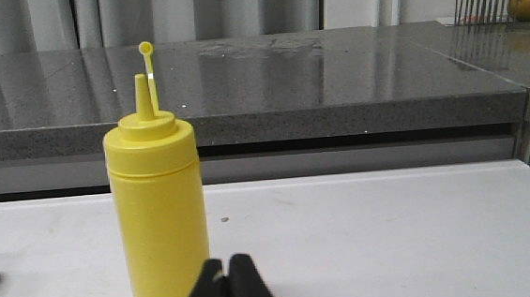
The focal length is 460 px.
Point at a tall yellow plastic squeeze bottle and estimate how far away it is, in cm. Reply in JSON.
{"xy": [153, 166], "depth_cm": 29.1}
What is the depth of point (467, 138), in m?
0.592
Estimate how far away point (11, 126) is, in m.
0.580
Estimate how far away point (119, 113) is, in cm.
60.4
